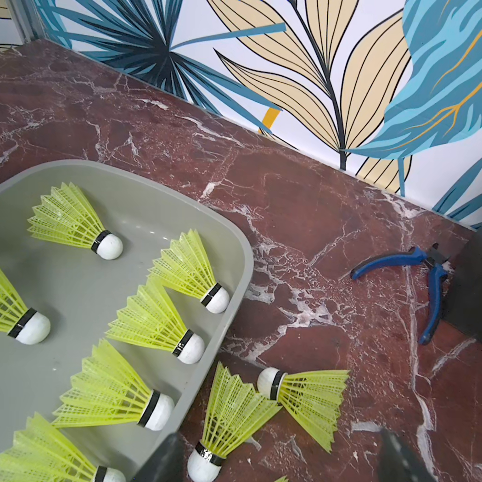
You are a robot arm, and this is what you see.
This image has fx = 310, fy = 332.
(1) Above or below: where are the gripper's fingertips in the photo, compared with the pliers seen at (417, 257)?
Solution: In the photo, the gripper's fingertips are below the pliers seen at (417, 257).
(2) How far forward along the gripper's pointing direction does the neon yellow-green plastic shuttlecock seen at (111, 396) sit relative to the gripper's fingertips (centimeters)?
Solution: 10.2 centimeters ahead.
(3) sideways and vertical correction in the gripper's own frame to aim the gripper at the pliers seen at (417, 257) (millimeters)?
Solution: To center the pliers seen at (417, 257) on the tool axis, the gripper moves 175 millimeters right and 75 millimeters down.
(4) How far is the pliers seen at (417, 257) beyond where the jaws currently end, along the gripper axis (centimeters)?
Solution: The pliers seen at (417, 257) is 30.6 centimeters ahead.
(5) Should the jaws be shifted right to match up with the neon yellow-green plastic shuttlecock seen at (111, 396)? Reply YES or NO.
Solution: NO
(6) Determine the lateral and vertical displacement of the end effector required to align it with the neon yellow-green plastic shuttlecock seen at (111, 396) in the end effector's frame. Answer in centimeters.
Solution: Move the gripper 12.6 centimeters left and 9.1 centimeters down.
